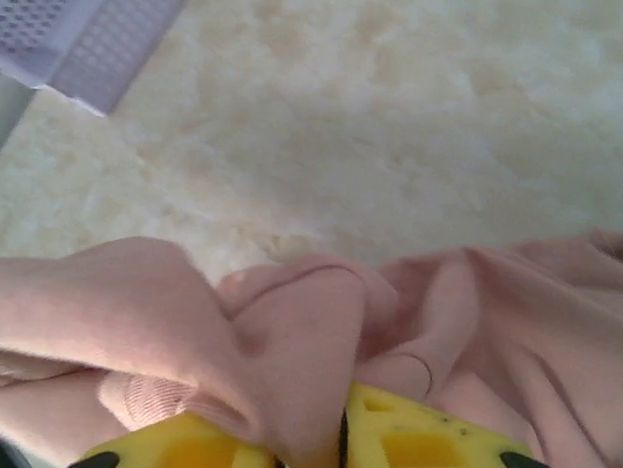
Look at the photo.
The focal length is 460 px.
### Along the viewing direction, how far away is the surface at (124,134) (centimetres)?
51.4 cm

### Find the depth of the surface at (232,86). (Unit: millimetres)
461 mm

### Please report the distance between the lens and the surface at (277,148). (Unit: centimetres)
40.6 cm

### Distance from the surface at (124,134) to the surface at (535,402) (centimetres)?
47.8 cm

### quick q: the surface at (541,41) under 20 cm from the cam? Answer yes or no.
no

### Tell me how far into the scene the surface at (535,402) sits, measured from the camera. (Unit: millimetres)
214 mm

